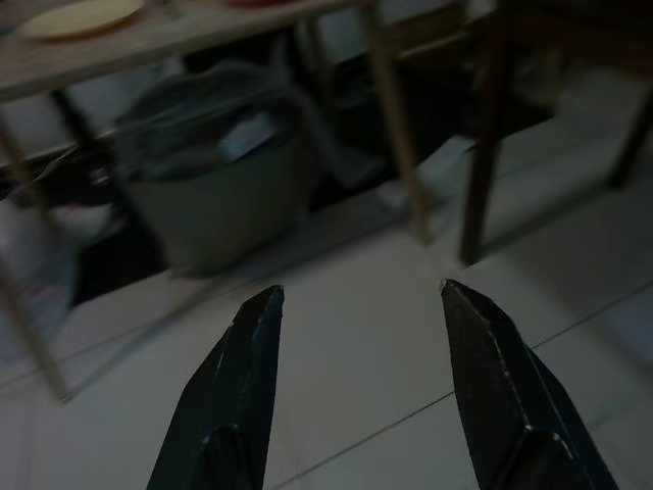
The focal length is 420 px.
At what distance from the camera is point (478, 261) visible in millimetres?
1031

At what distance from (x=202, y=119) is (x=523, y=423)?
982mm

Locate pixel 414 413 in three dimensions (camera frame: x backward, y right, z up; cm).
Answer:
(-79.3, 16.2, -32.7)

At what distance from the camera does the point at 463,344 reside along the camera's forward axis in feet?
0.308

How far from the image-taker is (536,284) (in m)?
0.958

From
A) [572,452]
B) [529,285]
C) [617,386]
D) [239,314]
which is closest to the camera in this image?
[572,452]

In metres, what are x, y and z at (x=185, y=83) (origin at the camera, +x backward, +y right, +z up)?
(-1.008, -0.353, 0.389)

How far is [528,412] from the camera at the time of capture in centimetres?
6.8

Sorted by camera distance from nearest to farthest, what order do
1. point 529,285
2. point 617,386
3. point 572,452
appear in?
point 572,452
point 617,386
point 529,285

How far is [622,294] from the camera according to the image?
2.984 feet

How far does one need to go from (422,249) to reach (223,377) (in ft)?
3.420

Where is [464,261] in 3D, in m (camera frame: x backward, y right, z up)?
(-1.034, 0.335, -0.046)

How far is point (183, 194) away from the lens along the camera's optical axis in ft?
3.002

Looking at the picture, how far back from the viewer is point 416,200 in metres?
1.029

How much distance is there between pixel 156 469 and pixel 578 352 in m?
0.951

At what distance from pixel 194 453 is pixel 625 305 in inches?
41.73

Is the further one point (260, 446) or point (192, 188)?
point (192, 188)

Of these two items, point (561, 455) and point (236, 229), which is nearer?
point (561, 455)

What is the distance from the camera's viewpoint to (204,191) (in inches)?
35.78

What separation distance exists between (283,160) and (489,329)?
888mm

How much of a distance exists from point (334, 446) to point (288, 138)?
0.643 metres

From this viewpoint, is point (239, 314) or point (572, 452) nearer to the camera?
point (572, 452)

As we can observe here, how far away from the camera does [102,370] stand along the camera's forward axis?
0.959 meters
